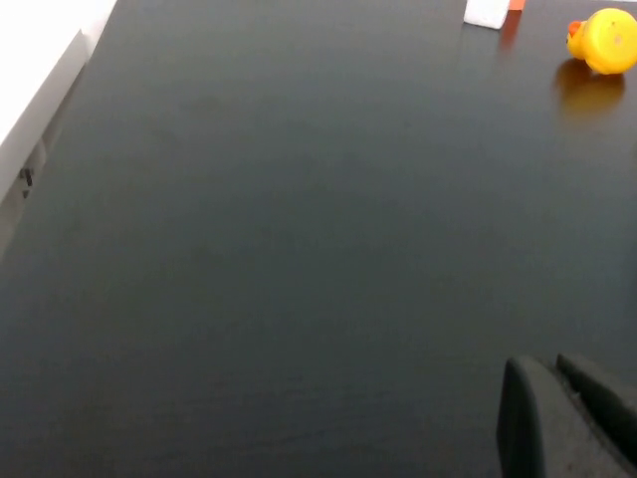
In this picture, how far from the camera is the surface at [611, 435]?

0.087 m or so.

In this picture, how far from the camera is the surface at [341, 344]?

0.257 m or so.

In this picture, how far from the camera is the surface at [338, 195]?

0.338 m or so.

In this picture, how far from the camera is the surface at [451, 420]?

0.233 m or so.

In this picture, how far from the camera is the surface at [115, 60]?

0.454 m or so.

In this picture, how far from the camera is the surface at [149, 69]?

0.446 m or so.

